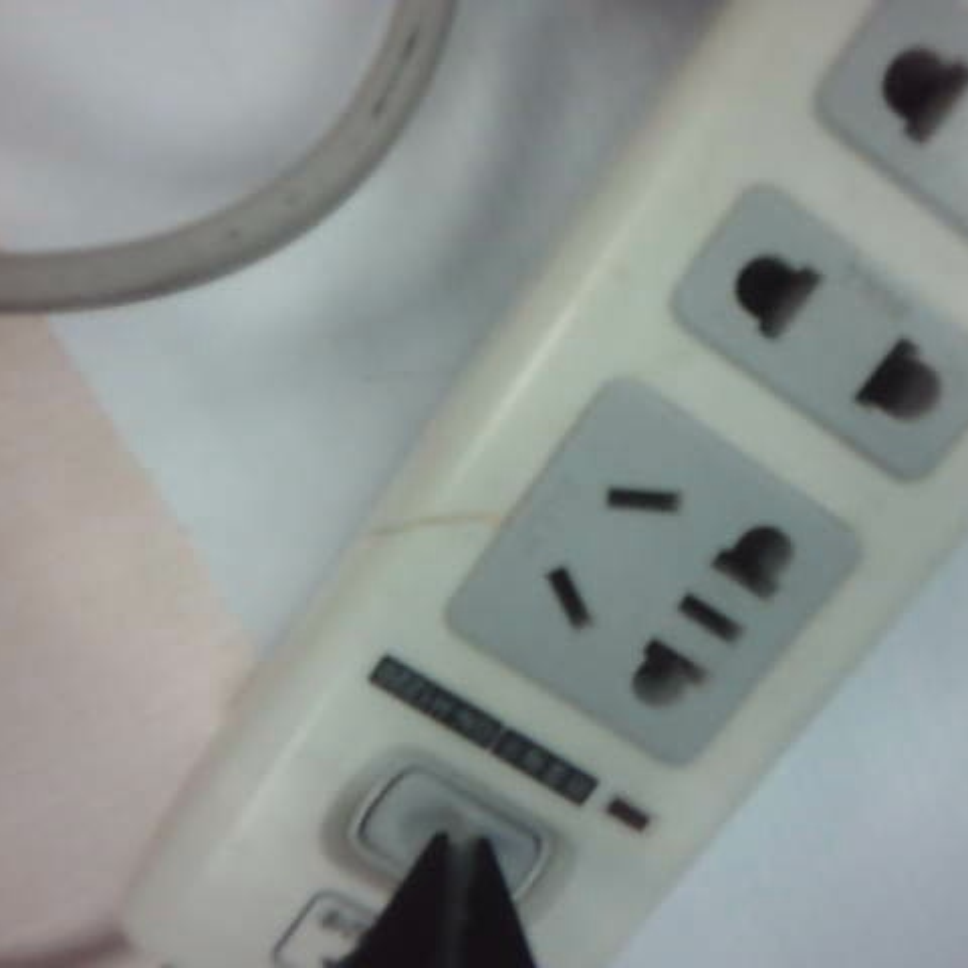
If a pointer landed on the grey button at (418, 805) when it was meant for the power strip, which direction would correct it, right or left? Right
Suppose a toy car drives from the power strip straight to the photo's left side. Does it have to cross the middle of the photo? Yes
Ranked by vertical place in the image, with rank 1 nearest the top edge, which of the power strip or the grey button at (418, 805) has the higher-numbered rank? The grey button
